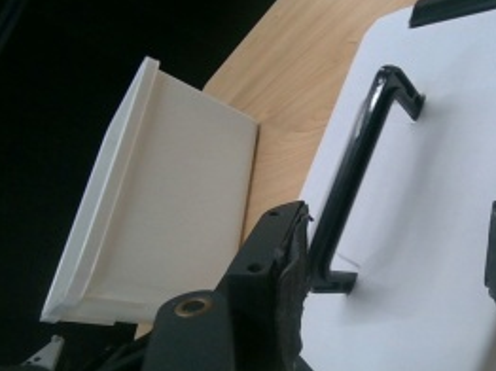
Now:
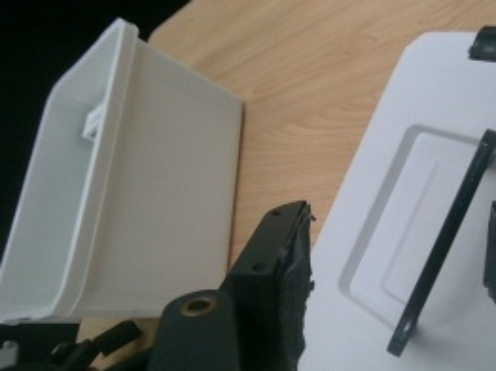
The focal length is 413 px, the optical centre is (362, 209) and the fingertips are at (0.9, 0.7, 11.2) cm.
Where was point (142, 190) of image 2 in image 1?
[155, 192]
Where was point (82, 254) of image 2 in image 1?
[95, 241]
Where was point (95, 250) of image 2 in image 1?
[107, 242]
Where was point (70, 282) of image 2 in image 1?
[82, 267]
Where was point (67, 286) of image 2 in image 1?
[78, 271]
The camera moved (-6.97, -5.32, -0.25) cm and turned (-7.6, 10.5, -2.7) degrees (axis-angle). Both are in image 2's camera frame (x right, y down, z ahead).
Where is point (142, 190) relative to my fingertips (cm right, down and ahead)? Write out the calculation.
Same point in image 1: (155, 192)
Lens distortion: small
Corrected for the turn = (155, 192) rotated by (7.6, -10.5, 2.7) degrees = (47, 118)
Parallax in x = 47 − 142 = -95 px
Pixels from centre = 47 − 362 = -315 px
Depth = (focal length × move right − pixels from centre × move ahead) ÷ parallax = (413 × (-6.97) − (-315) × (-0.25)) ÷ (-95) = (-2878.61 − 78.75) ÷ (-95) = -2957.36 ÷ (-95) = 31.1 cm
Right of the camera = (x − centre x) × depth ÷ focal length = (142 − 362) × 31.1 ÷ 413 = -16.6 cm
Down from the camera = (y − centre y) × depth ÷ focal length = (190 − 209) × 31.1 ÷ 413 = -1.4 cm
From the fingertips = (right, down, depth) − fingertips = (-16.6, -1.4, 31.1) − (0.9, 0.7, 11.2) = (-17.5, -2.1, 19.9) cm
Is that point where the fingertips would close? no
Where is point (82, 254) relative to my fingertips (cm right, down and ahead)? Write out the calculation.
Same point in image 1: (95, 241)
Lens distortion: small
Corrected for the turn = (95, 241) rotated by (7.6, -10.5, 2.7) degrees = (-29, 170)
Parallax in x = -29 − 82 = -111 px
Pixels from centre = -29 − 362 = -391 px
Depth = (focal length × move right − pixels from centre × move ahead) ÷ parallax = (413 × (-6.97) − (-391) × (-0.25)) ÷ (-111) = (-2878.61 − 97.75) ÷ (-111) = -2976.36 ÷ (-111) = 26.8 cm
Right of the camera ≈ -18.4 cm
Down from the camera ≈ 3.0 cm
From the fingertips = (right, down, depth) − fingertips = (-18.4, 3.0, 26.8) − (0.9, 0.7, 11.2) = (-19.3, 2.3, 15.6) cm
Is that point where the fingertips would close? no
